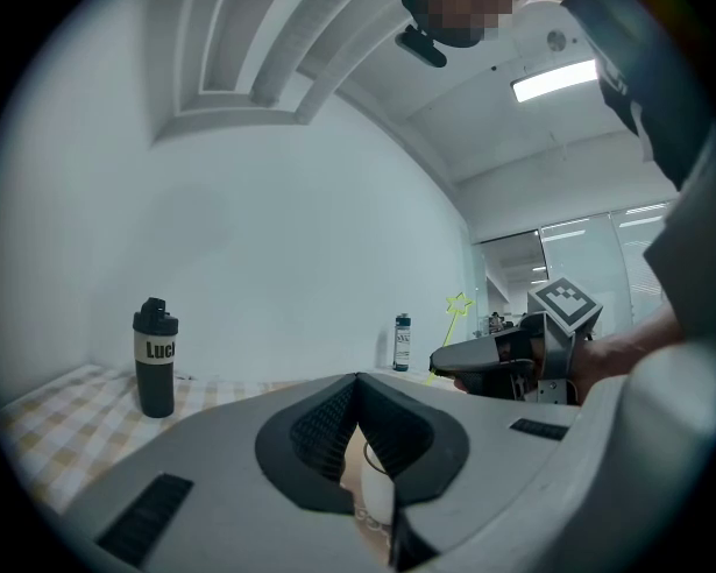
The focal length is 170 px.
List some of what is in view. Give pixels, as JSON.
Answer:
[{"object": "cup", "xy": [377, 486]}]

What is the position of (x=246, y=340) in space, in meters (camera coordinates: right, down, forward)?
(-0.334, 0.163, 0.465)

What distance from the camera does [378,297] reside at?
2.767ft

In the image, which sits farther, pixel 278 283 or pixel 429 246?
pixel 429 246

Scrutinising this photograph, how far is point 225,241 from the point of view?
453 mm

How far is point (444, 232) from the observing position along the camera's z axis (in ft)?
5.007

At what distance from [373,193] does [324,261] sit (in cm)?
53.2

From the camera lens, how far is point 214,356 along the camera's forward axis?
40.0 cm

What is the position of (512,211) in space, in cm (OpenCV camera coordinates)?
(245.2, -118.9, 210.5)

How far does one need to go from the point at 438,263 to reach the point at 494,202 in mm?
2214

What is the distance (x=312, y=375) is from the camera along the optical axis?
58.2 centimetres

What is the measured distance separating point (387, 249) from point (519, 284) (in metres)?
5.965

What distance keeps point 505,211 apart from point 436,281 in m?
2.305

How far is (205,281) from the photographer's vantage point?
410 millimetres

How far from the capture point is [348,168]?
2.679ft

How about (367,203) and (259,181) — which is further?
(367,203)

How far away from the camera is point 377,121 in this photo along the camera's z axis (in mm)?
1352

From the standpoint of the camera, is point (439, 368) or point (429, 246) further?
point (429, 246)
